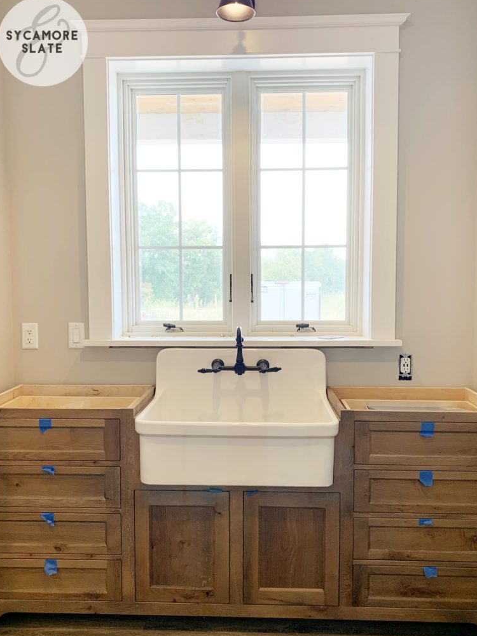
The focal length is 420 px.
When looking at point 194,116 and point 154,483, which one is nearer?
point 154,483

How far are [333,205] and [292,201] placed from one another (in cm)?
20

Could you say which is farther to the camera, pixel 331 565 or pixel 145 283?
pixel 145 283

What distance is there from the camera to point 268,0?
179cm

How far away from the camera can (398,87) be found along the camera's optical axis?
1.81 metres

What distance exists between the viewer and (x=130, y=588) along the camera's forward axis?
5.27 ft

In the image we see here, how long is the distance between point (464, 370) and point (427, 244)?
595 millimetres

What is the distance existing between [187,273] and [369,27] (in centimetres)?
134

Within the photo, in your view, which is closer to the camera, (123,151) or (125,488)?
(125,488)

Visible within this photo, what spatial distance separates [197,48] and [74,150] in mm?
702

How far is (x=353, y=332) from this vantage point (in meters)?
2.04

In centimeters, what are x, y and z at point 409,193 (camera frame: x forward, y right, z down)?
(186, 76, -55)

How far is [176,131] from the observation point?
204 centimetres

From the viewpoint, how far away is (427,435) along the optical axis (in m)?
1.55

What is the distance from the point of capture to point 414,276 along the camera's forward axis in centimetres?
189

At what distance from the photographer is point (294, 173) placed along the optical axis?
2.03 meters

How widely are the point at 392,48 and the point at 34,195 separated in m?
1.71

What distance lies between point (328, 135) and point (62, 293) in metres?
1.48

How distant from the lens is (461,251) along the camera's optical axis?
1869 mm

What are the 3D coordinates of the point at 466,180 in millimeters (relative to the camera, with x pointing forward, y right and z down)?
(1845, 1007, -608)

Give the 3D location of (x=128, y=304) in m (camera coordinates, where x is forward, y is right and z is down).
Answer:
(2.08, -0.55, -0.07)
